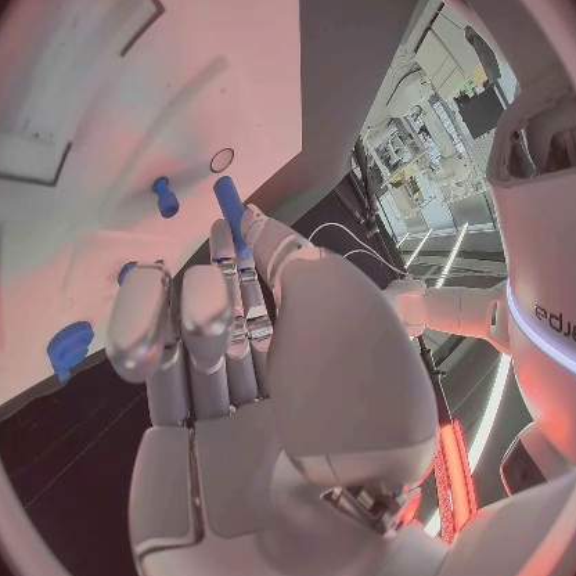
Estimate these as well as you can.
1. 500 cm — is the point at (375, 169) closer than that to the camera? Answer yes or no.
Yes.
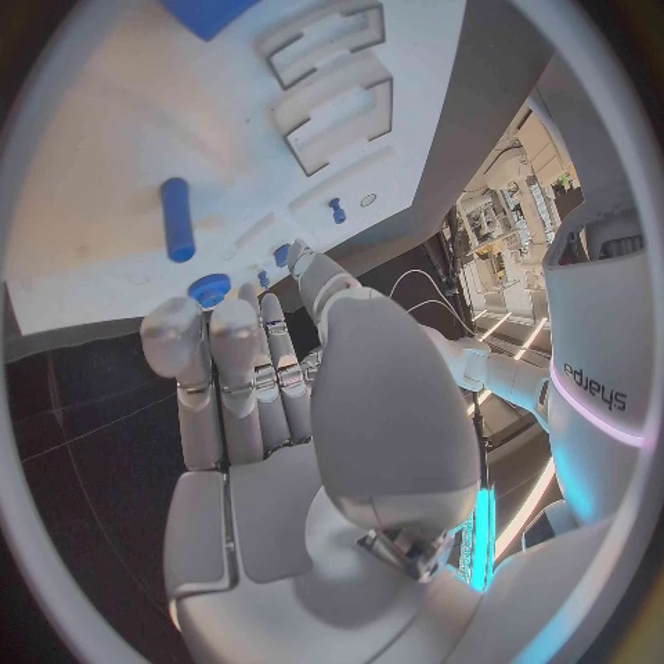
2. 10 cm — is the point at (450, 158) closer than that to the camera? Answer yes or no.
No.
